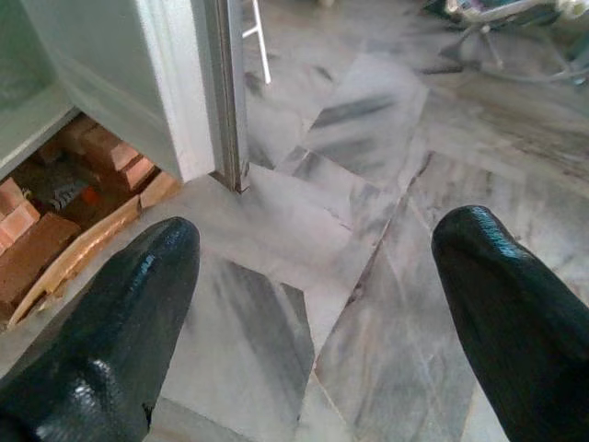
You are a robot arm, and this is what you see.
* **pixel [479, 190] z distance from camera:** 44.6 inches
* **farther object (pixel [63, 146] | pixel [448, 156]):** pixel [448, 156]
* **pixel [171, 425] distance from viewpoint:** 27.8 inches
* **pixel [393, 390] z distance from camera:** 30.4 inches
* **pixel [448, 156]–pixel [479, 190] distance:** 6.1 inches
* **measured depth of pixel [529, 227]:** 41.6 inches
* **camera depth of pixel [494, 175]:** 46.4 inches
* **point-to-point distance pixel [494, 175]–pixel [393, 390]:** 30.3 inches
